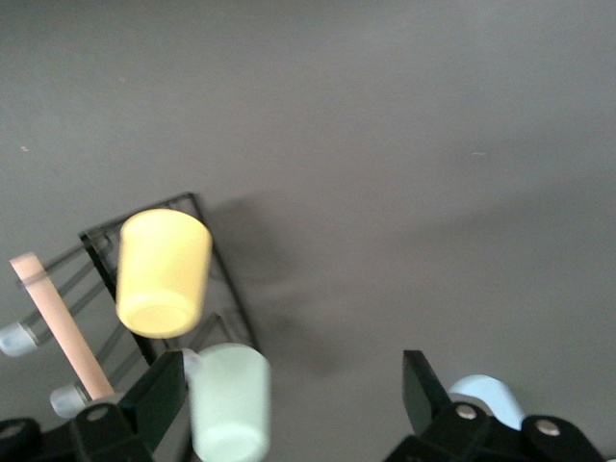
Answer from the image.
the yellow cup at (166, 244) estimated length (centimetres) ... 10.5
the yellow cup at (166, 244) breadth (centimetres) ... 6.7
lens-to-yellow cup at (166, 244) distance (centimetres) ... 29.8
